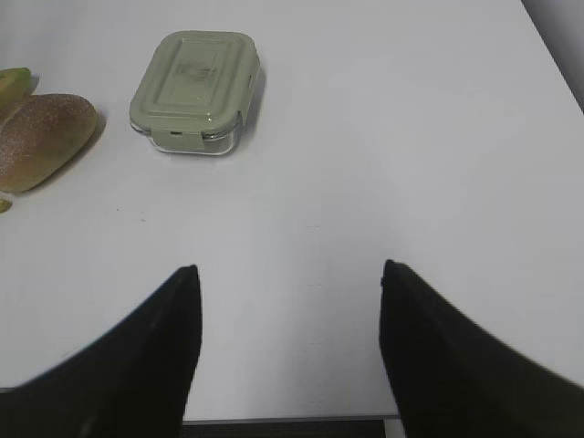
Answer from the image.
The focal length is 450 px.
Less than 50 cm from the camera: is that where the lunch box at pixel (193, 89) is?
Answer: Yes.
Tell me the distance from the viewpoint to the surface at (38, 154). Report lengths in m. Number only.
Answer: 0.402
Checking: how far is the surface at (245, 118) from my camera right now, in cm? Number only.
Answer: 42.2
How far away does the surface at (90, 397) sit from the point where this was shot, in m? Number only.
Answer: 0.065
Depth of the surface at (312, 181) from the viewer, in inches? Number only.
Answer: 16.7
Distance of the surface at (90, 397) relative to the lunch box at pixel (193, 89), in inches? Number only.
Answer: 15.0
